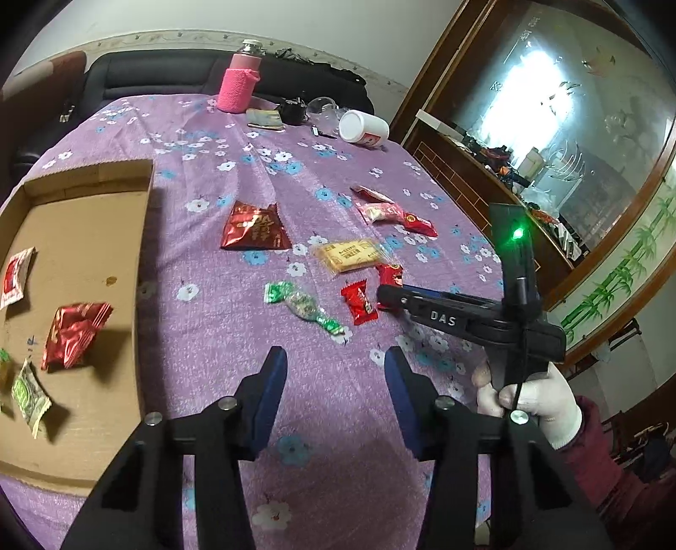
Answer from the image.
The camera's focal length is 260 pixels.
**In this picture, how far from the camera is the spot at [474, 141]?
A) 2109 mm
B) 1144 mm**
B) 1144 mm

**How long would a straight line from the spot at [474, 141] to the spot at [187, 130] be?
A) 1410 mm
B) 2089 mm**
A) 1410 mm

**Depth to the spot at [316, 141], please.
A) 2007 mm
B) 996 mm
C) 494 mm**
C) 494 mm

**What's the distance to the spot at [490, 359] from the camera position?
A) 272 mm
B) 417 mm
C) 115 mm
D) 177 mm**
D) 177 mm

